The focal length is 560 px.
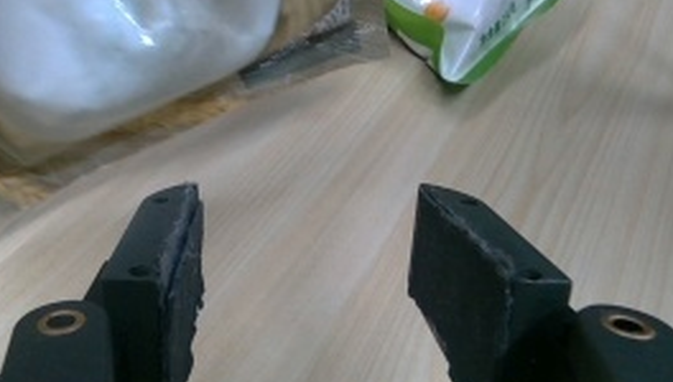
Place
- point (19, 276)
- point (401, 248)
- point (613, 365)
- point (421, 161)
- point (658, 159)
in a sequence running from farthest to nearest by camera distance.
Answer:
1. point (658, 159)
2. point (421, 161)
3. point (401, 248)
4. point (19, 276)
5. point (613, 365)

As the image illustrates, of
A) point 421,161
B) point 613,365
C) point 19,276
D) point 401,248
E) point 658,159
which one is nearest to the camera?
point 613,365

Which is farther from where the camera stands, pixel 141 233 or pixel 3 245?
pixel 3 245

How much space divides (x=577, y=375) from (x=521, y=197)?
162 mm

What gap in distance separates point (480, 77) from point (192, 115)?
0.137m

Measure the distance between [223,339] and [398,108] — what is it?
0.132 metres

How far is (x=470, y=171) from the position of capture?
0.755 ft

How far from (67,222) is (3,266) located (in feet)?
0.079

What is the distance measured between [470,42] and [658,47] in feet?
0.441

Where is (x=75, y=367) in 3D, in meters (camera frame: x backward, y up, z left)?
(-0.058, -0.020, 0.029)

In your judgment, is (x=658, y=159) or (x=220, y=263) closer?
(x=220, y=263)

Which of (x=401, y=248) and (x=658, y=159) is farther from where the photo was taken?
(x=658, y=159)

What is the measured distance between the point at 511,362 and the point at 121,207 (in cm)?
14.5

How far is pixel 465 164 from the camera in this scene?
0.233 meters

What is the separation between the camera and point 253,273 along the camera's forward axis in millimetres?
178

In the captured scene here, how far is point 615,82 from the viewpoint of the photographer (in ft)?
0.957

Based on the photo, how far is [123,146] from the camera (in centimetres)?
17.5

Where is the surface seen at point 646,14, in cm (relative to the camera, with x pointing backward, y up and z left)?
(-34.6, 10.2, -17.7)

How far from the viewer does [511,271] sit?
76mm

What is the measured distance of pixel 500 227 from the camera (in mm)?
90

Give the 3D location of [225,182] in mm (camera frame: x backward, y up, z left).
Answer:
(-201, 3, 41)

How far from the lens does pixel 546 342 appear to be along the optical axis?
7.7 centimetres

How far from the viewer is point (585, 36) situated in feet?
1.038
